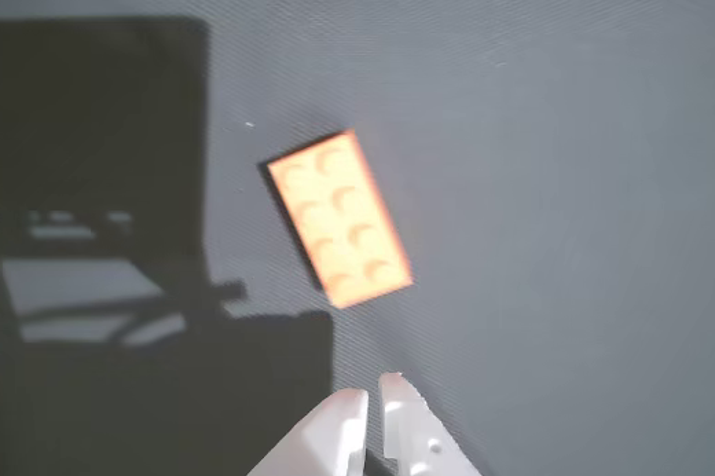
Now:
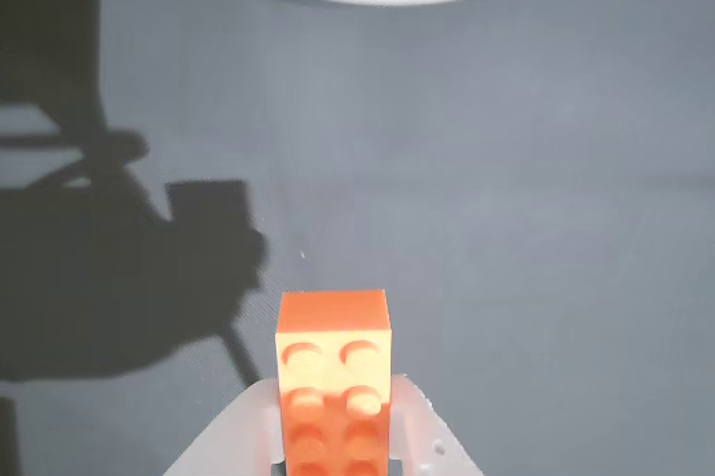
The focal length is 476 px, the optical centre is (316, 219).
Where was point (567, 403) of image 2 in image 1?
out of view
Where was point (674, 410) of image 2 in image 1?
out of view
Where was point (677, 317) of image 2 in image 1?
out of view
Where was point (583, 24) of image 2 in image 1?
out of view
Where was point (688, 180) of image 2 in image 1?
out of view
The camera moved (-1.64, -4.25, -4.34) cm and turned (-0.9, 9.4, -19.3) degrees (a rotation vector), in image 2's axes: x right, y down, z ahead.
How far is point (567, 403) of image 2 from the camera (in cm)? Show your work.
Match in image 1: out of view, so can't triangulate
Estimated depth ≈ 15.7 cm
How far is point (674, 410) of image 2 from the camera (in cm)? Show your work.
Match in image 1: out of view, so can't triangulate
Estimated depth ≈ 15.8 cm
